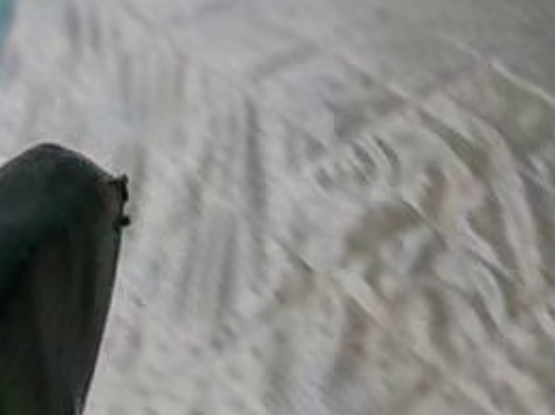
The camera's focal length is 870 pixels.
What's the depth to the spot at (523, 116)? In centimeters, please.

~68.3 cm

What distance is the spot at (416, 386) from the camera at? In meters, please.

~0.492 m

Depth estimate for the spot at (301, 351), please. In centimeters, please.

~50.3 cm

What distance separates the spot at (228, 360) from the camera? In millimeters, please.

~495 mm

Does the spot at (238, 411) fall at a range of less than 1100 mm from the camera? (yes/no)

yes

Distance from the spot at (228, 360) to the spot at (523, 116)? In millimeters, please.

~331 mm

